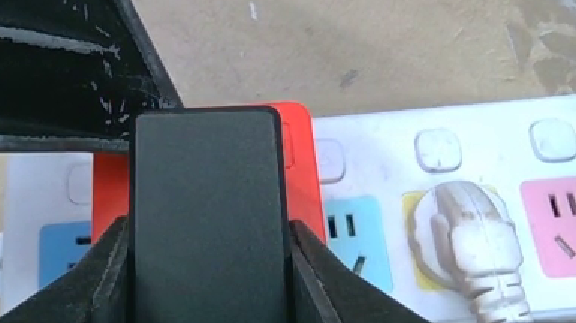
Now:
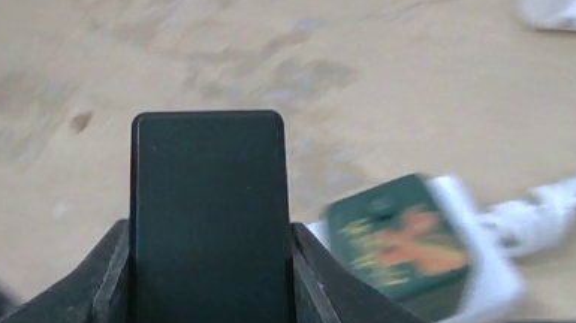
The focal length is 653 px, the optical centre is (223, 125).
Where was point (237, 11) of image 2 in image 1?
out of view
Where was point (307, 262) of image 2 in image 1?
on the gripper
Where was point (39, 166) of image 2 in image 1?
out of view
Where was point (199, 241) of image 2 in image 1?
moved
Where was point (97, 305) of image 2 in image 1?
on the gripper
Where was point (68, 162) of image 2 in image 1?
out of view
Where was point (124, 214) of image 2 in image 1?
[349, 50]
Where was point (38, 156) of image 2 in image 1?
out of view
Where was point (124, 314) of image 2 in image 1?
on the gripper
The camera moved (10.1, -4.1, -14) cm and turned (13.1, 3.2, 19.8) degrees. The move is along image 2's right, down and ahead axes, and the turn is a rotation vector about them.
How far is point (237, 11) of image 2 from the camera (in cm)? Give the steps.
Match in image 1: out of view, so can't triangulate
Estimated depth ≈ 51.7 cm
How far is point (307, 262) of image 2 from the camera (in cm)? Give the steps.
Match in image 1: it moves with the camera, so can't triangulate
Estimated depth ≈ 11.6 cm
